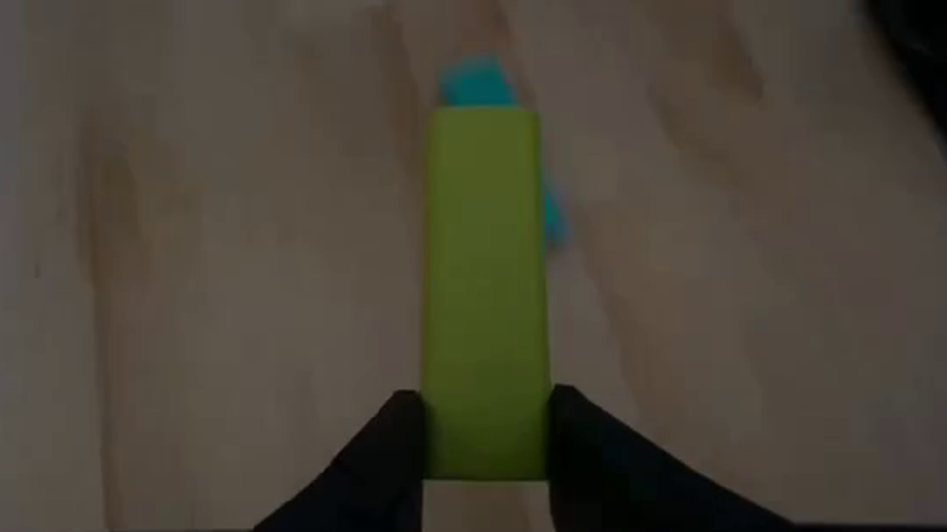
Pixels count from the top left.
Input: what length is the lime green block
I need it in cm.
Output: 7.4
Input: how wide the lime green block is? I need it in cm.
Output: 2.2
